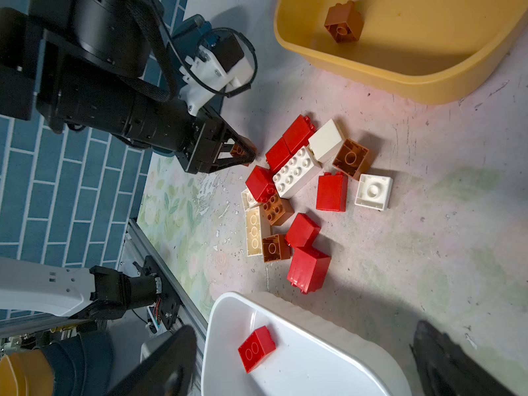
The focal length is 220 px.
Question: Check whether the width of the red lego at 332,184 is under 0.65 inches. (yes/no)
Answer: No.

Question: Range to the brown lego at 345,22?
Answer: 24.7 centimeters.

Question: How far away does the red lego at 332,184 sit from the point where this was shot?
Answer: 25.9 centimeters.

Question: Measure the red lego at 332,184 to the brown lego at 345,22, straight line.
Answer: 16.8 centimeters.

